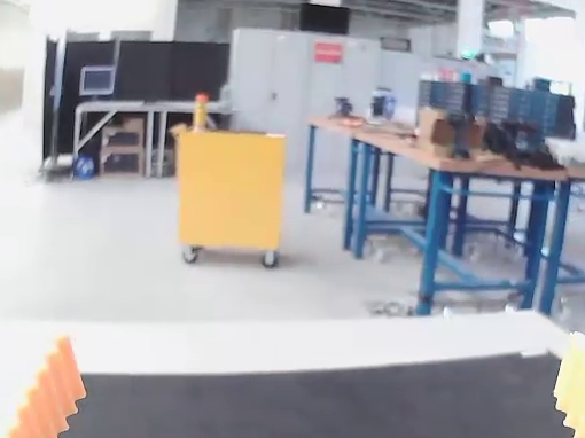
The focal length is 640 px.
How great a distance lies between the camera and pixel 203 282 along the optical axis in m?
3.833

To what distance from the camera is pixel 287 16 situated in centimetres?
804.3

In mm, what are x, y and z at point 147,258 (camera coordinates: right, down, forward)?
(-976, 260, 4149)

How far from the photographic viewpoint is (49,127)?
7246 millimetres

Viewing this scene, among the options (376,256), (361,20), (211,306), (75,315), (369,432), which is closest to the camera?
(369,432)

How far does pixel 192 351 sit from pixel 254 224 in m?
3.132

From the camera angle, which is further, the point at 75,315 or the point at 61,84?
the point at 61,84

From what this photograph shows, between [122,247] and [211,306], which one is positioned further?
[122,247]

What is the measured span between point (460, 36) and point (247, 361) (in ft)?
25.707

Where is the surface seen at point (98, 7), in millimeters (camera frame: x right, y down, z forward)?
(-2731, -2957, 7927)

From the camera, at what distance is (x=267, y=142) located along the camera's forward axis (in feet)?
13.425

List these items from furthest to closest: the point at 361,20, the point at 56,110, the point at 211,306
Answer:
the point at 361,20
the point at 56,110
the point at 211,306

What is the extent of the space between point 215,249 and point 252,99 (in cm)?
341.2

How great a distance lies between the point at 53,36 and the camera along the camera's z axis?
305.10 inches

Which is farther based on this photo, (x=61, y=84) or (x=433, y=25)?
(x=433, y=25)

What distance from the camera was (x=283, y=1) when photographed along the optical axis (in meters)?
8.003

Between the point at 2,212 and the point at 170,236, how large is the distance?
1.642 metres

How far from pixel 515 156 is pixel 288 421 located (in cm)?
254.7

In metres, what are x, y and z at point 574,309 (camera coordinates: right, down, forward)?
(1.796, 0.566, 3.679)

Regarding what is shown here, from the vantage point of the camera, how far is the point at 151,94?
750.1 cm

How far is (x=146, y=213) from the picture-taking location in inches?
212.03

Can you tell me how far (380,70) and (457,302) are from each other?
4.602 metres

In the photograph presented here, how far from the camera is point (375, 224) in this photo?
4763 mm
